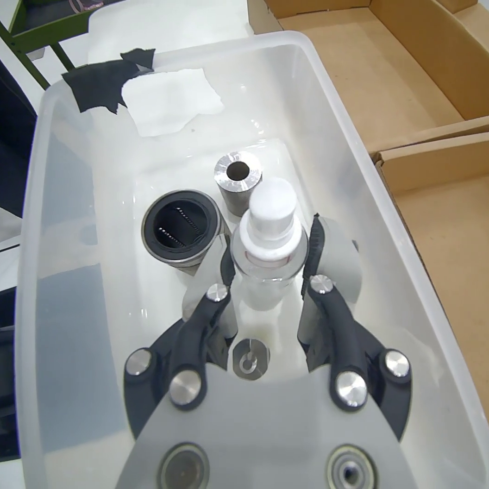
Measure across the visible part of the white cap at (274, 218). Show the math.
True span ≈ 3.4 cm
Edge pixels: (258, 259), (289, 183)
Apparent span = sqrt((289 - 258)^2 + (259 - 183)^2) = 82 px
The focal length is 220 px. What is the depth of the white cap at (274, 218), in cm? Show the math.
Distance = focal length * true span / apparent span = 220 * 3.4 / 82 = 9.1 cm
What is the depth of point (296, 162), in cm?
23.7
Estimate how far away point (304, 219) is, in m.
0.22
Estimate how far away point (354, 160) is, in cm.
12.6
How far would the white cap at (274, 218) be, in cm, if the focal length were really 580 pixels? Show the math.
Distance = focal length * true span / apparent span = 580 * 3.4 / 82 = 24.0 cm
